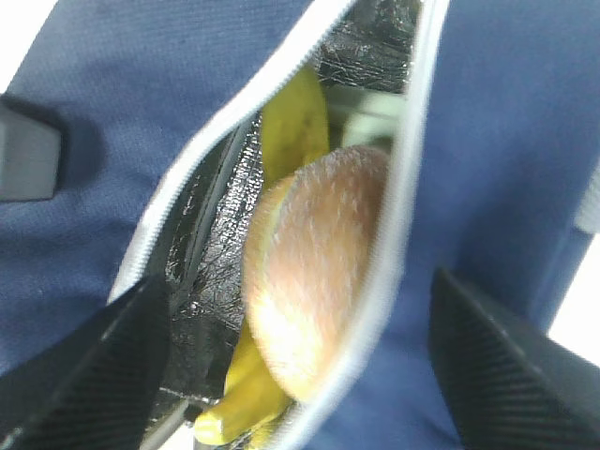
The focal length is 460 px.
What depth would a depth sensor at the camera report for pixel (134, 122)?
138 millimeters.
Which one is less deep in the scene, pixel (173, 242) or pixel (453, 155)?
Pixel (453, 155).
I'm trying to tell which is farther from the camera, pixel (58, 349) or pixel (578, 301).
Pixel (578, 301).
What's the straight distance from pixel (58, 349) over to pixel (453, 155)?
96 millimeters.
